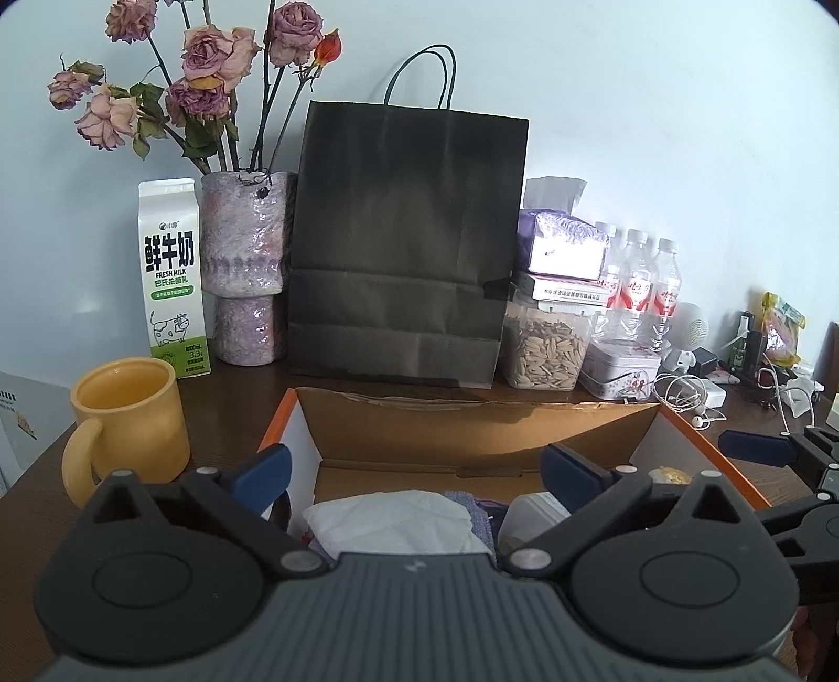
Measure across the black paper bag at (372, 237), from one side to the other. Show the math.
Real size ≈ 25.2 cm
Opposite edges: (293, 229), (514, 253)
Size in the image = sqrt((514 - 293)^2 + (253 - 229)^2) = 222 px
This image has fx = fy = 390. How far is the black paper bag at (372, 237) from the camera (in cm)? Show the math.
Distance = focal length * real size / size in the image = 390 * 25.2 / 222 = 44.3 cm
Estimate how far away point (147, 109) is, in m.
0.31
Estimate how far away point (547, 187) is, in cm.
45.1
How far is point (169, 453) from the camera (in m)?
0.25
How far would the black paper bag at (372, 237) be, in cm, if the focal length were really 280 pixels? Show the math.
Distance = focal length * real size / size in the image = 280 * 25.2 / 222 = 31.8 cm
